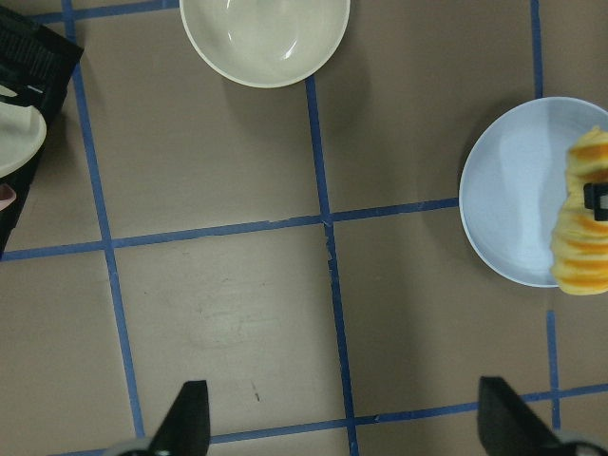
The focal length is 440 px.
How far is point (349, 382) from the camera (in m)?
0.503
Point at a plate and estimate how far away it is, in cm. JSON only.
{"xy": [511, 195], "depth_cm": 48.3}
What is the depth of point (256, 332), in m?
0.494
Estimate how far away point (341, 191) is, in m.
0.479
